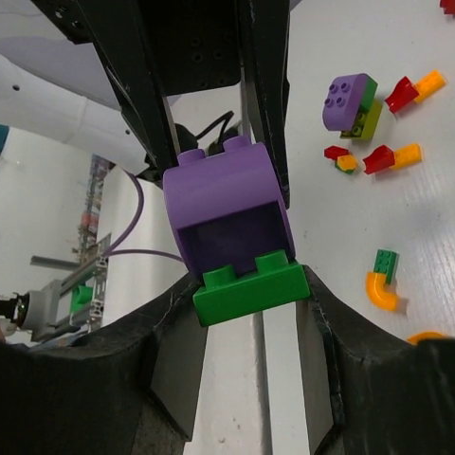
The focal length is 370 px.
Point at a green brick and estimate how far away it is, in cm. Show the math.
Position in the image: (251, 289)
Edge pixels: (193, 302), (303, 271)
Span in the image = sqrt((303 - 193)**2 + (302 - 271)**2) = 114 px
True span ~ 3.3 cm
Distance = focal length * true span / span in the image = 370 * 3.3 / 114 = 10.7 cm
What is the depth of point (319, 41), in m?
0.532
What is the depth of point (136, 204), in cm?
87.8
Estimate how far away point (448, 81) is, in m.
0.369
